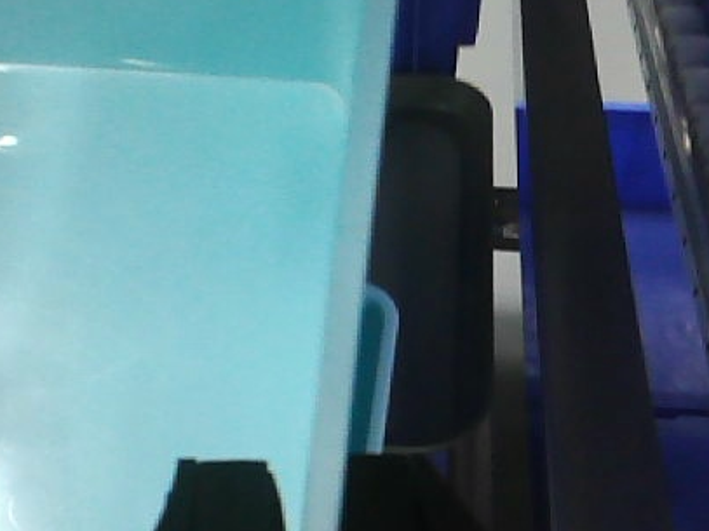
Q1. Is the point at (x=47, y=498) nearer the camera than the point at (x=232, y=491) is? Reply YES or NO.
A1. NO

Q2. I need the actual distance from the point at (x=201, y=369) to the point at (x=47, y=498), not the on-screen one. [mm] Roughly is fine. Tell me briefly.
A2. Looks like 45 millimetres.

Q3. How far from the camera would you say the point at (x=201, y=369) is in mm? Roughly is fine. Answer in a sentence.
A3. I'd estimate 205 millimetres.

Q4. How far off is the point at (x=283, y=275) from whoever took this picture in mm? Roughly is fine. Tell me briefly.
A4. 217 millimetres, roughly.

Q5. i need the depth for the point at (x=448, y=364)
[mm] Roughly is fine. Answer in a sentence.
A5. The camera is 405 millimetres from the point at (x=448, y=364).

Q6. Work out which of the point at (x=49, y=225) and the point at (x=417, y=87) is closer to the camera. Tell me briefly.
A6. Closer: the point at (x=49, y=225)

